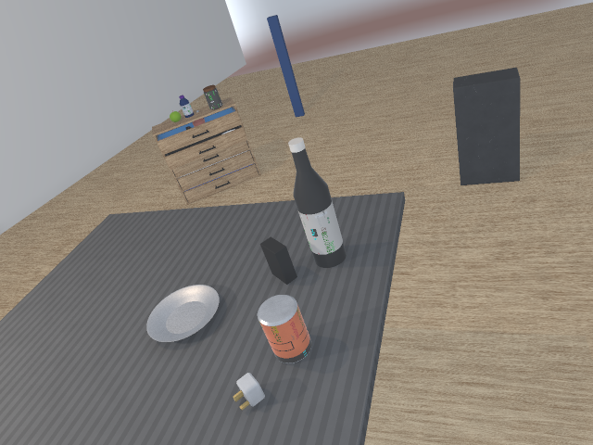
The box seen at column 279, row 260 is at a depth of 94.6 centimetres.
Judging by eye, the bottle seen at column 316, row 210 is 90.6 centimetres from the camera.
The spot at column 182, row 181 appears at a camera distance of 287.6 centimetres.
